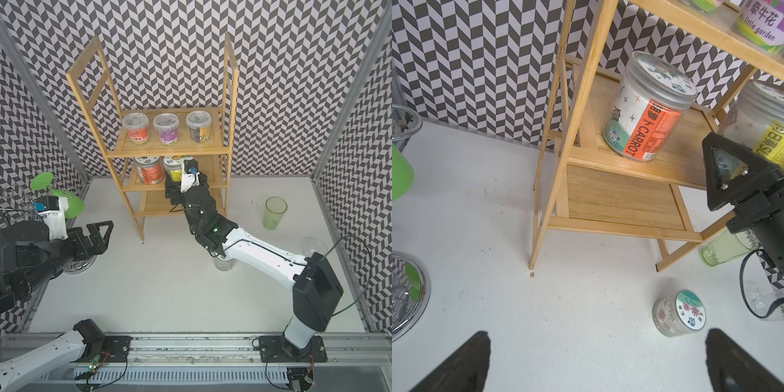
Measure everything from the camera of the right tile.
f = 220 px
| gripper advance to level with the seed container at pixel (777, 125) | 7.1 in |
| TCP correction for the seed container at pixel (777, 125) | 7.7 in to the right, 2.4 in up |
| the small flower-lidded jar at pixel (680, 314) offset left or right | 7.4 in to the right |
